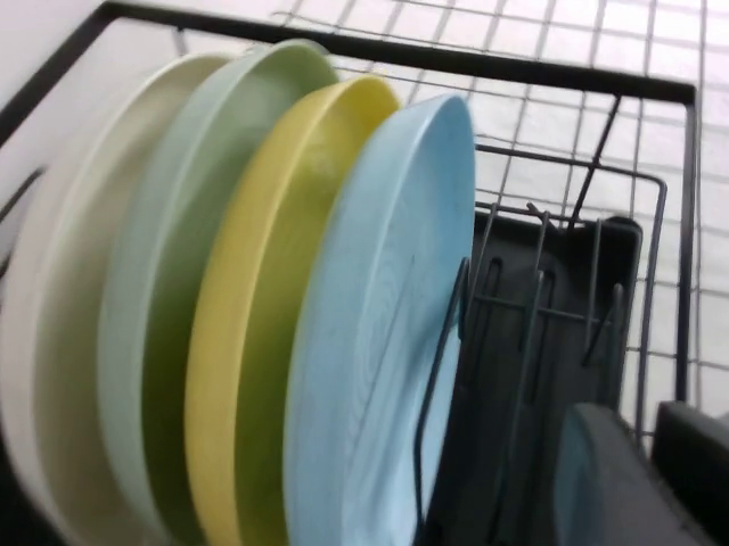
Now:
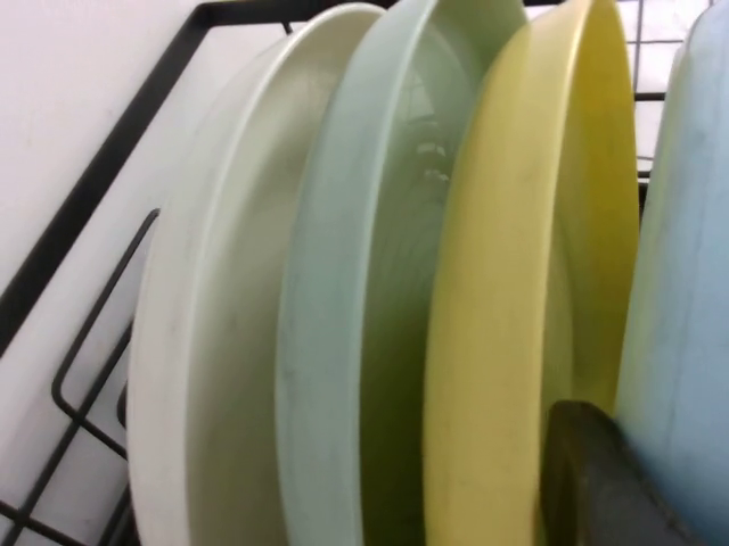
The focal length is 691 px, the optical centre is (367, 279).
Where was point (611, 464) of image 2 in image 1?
on the gripper
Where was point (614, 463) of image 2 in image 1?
on the gripper
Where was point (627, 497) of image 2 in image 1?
on the gripper
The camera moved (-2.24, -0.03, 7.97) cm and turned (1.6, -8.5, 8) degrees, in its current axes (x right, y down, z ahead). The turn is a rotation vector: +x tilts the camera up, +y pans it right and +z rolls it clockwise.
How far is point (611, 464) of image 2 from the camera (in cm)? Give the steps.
Match in image 1: it moves with the camera, so can't triangulate
Depth by eye ≈ 9.2 cm
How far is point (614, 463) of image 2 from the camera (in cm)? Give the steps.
Match in image 1: it moves with the camera, so can't triangulate
Depth by eye ≈ 9.2 cm
